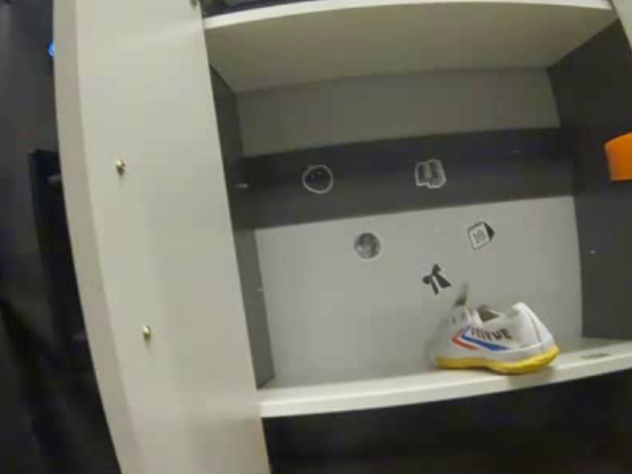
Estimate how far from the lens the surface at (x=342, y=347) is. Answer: 693 millimeters.
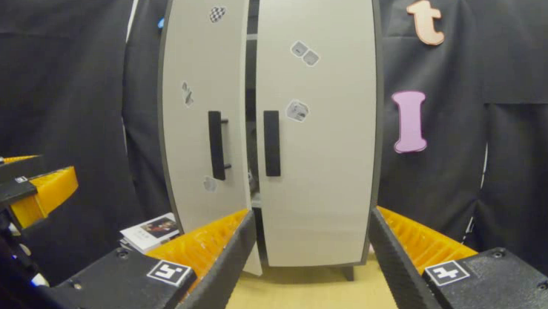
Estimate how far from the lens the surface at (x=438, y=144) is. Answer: 946 millimeters.
